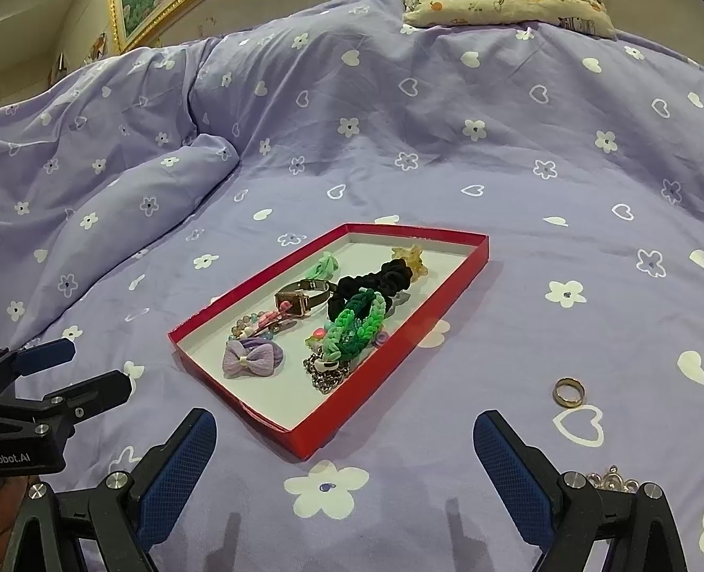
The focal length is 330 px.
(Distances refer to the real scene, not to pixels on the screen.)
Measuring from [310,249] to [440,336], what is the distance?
0.23m

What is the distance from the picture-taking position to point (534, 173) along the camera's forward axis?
0.46 m

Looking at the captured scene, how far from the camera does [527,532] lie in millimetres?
59

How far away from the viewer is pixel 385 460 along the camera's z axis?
0.522 feet

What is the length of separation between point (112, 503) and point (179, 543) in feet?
0.36

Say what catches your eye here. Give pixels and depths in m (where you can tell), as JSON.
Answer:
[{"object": "ring", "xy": [570, 391]}, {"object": "purple bedspread", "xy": [389, 131], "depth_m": 0.567}]

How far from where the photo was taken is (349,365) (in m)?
0.23

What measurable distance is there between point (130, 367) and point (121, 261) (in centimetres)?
40.8

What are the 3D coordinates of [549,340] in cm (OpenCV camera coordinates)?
(15.6, 3.9, 22.0)

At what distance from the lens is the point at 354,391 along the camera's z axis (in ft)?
0.63

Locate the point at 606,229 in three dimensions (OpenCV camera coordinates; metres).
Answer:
(0.335, -0.084, 0.329)

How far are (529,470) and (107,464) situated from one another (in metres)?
0.26

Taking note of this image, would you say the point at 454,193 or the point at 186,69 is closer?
the point at 454,193

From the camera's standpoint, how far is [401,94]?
530 mm

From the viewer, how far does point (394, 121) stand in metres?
0.56

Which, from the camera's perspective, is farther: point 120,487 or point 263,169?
point 263,169

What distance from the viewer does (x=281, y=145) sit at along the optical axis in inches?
27.08

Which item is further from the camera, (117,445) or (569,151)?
(569,151)
